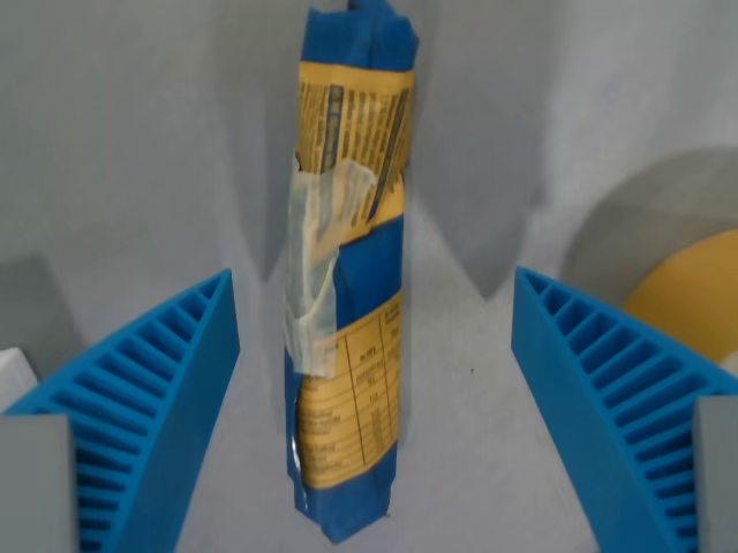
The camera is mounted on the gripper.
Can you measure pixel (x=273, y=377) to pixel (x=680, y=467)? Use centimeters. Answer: About 15.2 centimeters.
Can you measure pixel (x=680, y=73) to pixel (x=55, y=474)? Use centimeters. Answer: About 18.1 centimeters.
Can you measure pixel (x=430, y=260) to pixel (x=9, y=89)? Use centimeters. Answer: About 12.8 centimeters.
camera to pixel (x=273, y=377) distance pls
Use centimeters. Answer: About 22.9 centimeters.
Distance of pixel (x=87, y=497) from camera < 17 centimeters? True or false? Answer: True.
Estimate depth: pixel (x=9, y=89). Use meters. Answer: About 0.194 meters.
